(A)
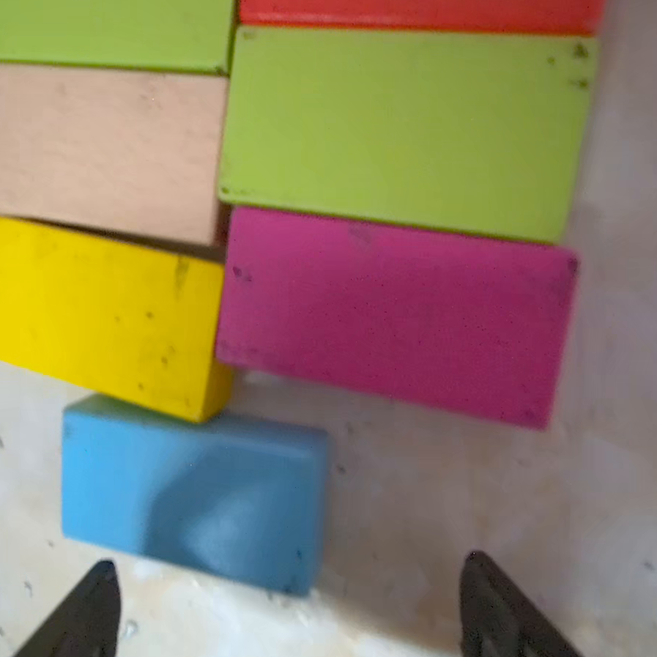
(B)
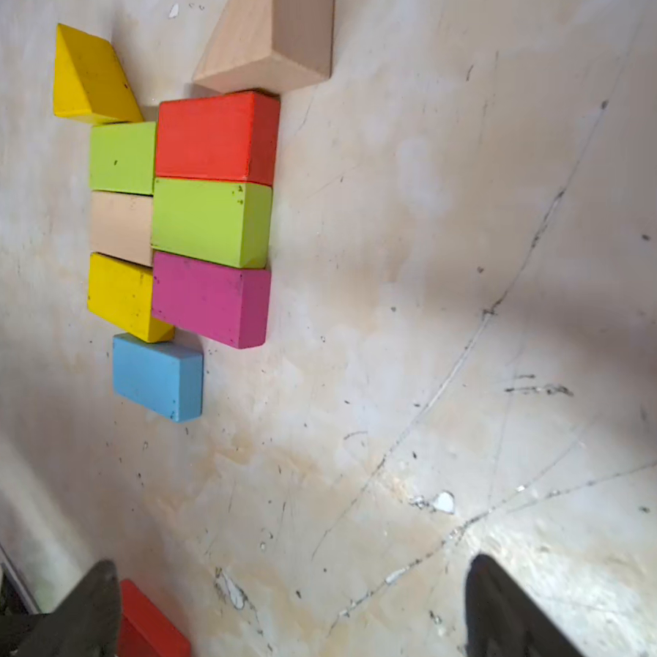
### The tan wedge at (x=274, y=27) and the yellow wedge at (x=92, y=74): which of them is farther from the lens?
It's the yellow wedge.

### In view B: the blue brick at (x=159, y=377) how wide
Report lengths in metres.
Somewhere near 0.031 meters.

